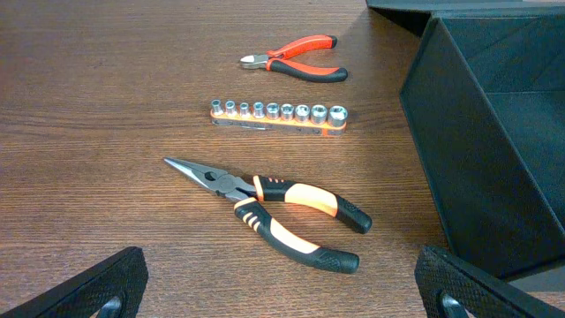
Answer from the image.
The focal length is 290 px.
### How far into the scene is pixel (83,90), counting from the camera, in cm?
29.3 cm

### For the log: distance between pixel (83,90) and pixel (418,149), in cm?
33.3 cm

### dist pixel (527,205) to pixel (196,78), in cm?
28.9 cm

